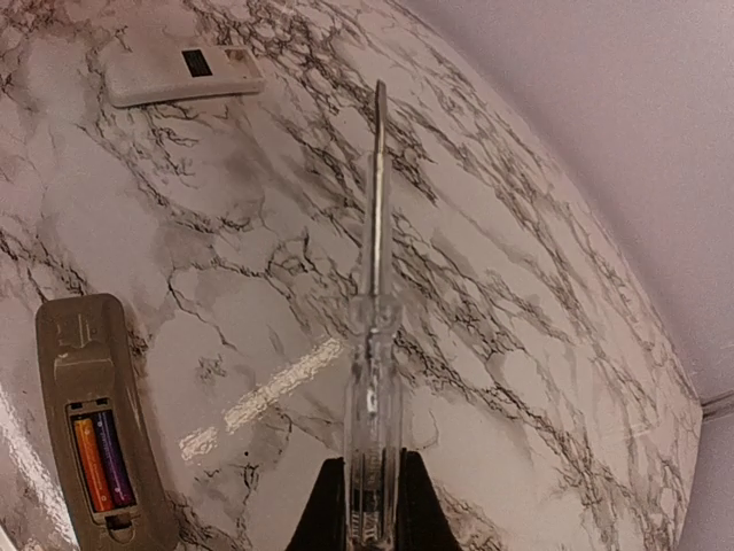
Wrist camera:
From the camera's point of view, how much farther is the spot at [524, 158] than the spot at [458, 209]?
The front-to-back separation from the spot at [458, 209] back to the spot at [524, 158] is 12 centimeters.
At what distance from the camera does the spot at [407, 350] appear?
From the viewpoint of this photo, the spot at [407, 350] is 26 centimeters away.
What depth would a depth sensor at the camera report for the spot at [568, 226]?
Looking through the camera, the spot at [568, 226] is about 46 centimeters away.
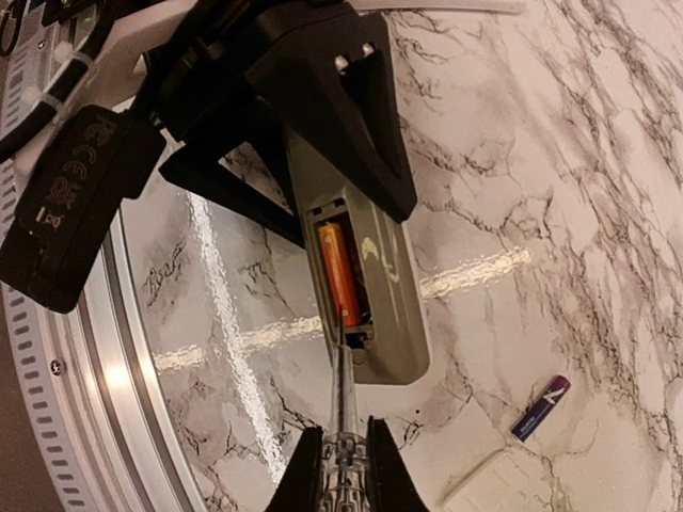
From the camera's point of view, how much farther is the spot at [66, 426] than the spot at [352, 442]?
The front-to-back separation from the spot at [352, 442] back to the spot at [66, 426] is 9 centimeters.
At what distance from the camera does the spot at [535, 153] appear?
From the viewpoint of this photo, the spot at [535, 153] is 20 centimeters away.
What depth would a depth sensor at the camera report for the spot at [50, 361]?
Looking through the camera, the spot at [50, 361] is about 19 centimeters away.
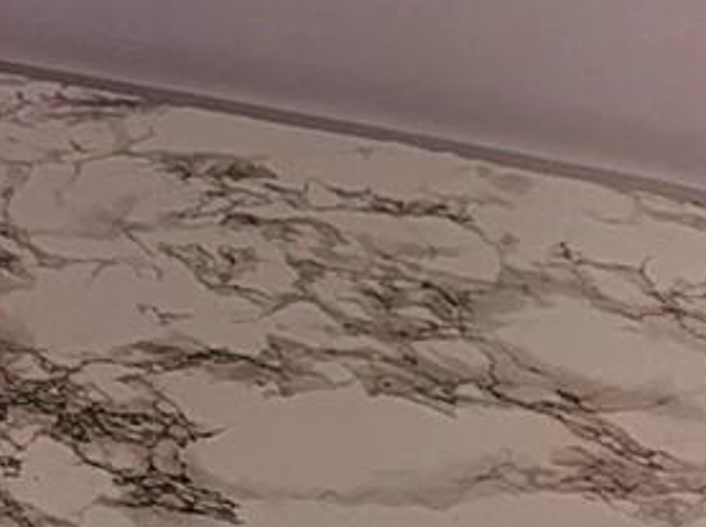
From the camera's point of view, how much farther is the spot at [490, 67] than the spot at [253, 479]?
The front-to-back separation from the spot at [253, 479] back to the spot at [490, 67] is 19 centimeters.
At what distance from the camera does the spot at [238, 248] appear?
From the viewpoint of this photo, the spot at [238, 248] is 56 centimeters away.
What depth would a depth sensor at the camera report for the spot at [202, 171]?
Looking through the camera, the spot at [202, 171] is about 62 centimeters away.
